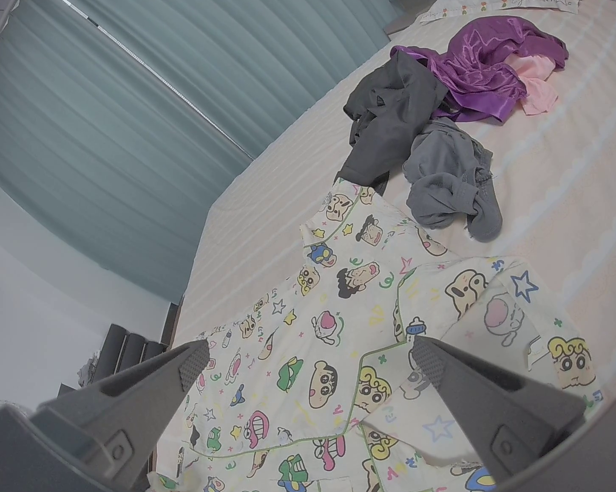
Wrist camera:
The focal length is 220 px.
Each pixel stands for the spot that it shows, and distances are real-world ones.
* **Distance (the spot at (426, 235), the spot at (482, 79)):** 272 mm
* **depth reading for the spot at (161, 128):** 1129 mm
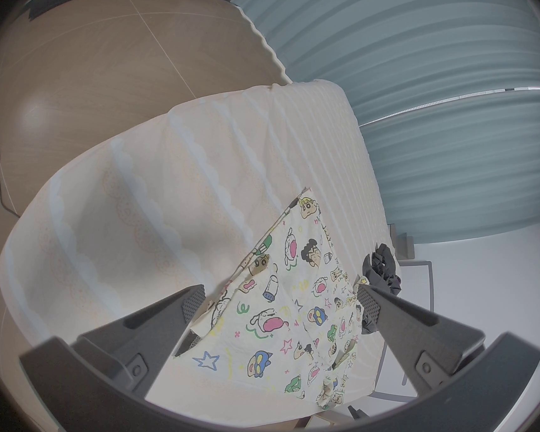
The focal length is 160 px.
* **Distance (the spot at (395, 124), the spot at (337, 337)):** 1500 mm
* **depth reading for the spot at (275, 270):** 232 mm
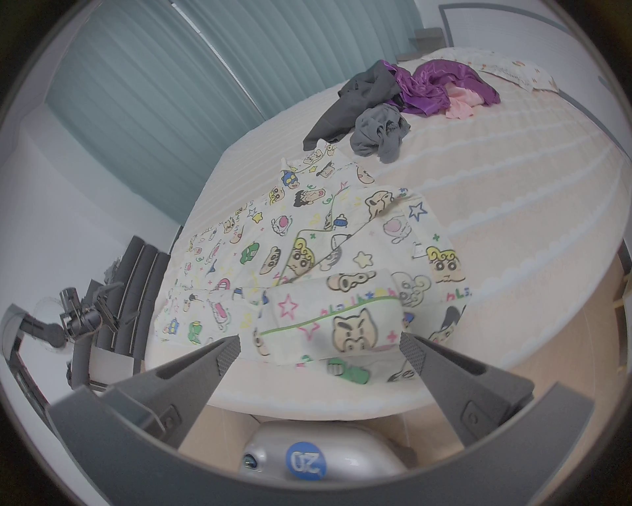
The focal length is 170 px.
* **Distance (the spot at (184, 182), the spot at (362, 380)):** 2224 mm
* **depth reading for the spot at (362, 380):** 127 mm
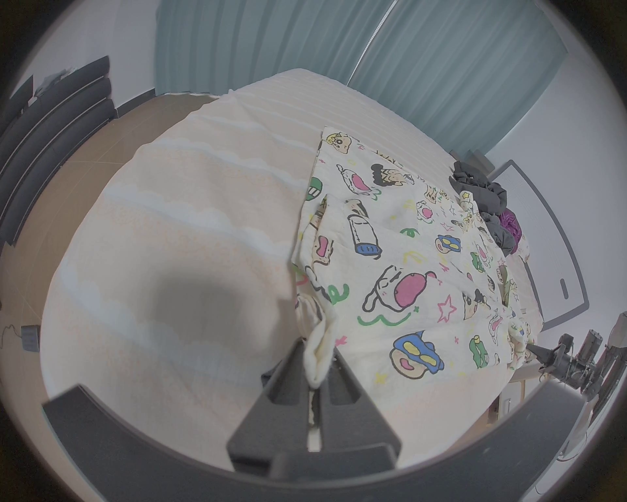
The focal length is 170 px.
* **Distance (the spot at (271, 256), the spot at (188, 216)):** 63 mm
* **depth reading for the spot at (286, 332):** 86 mm
